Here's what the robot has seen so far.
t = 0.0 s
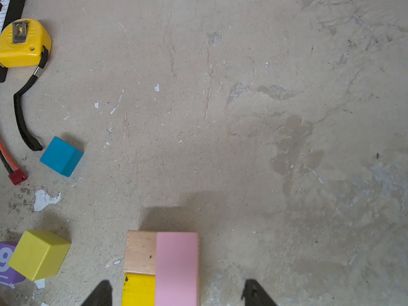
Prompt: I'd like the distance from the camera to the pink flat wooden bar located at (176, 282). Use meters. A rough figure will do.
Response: 0.15 metres

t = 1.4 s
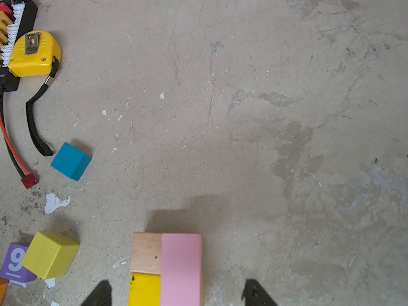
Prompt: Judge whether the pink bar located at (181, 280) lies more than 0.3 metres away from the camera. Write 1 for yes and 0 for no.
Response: 0

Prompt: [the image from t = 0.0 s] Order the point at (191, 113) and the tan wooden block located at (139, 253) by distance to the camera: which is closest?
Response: The tan wooden block located at (139, 253)

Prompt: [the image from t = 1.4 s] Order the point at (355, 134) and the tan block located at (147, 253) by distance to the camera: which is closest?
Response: The tan block located at (147, 253)

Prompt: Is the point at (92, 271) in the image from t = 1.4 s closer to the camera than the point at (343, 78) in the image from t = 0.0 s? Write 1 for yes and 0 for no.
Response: 1

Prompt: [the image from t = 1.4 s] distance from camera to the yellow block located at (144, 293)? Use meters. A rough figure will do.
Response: 0.17 metres

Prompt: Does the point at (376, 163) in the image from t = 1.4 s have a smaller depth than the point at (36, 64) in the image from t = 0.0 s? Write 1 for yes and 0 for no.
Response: 1

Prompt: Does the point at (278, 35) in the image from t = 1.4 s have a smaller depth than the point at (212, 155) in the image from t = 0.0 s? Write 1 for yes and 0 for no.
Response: 0

